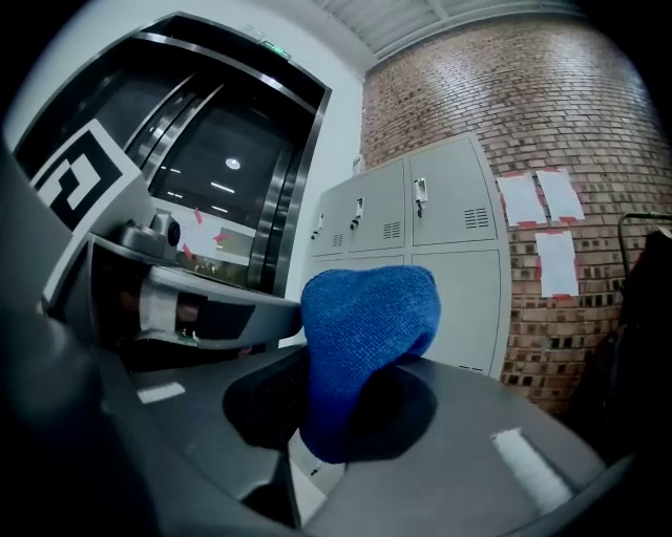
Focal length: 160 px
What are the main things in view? A blue cloth, gripper, lockers, papers, a glass door
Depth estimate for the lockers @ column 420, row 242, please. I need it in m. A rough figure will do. The z-distance from the camera to the lockers @ column 420, row 242 is 0.49 meters.
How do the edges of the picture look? Dark, with fisheye distortion
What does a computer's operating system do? It manages the computer's hardware and lets other programs run.
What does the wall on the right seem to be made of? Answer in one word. Brick
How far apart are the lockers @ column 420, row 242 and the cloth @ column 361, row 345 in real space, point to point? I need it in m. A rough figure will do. Between the lockers @ column 420, row 242 and the cloth @ column 361, row 345, the distance is 0.52 meters.
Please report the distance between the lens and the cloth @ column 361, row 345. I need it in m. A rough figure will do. From the lens, the cloth @ column 361, row 345 is about 0.07 meters away.
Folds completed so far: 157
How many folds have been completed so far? 157 folds
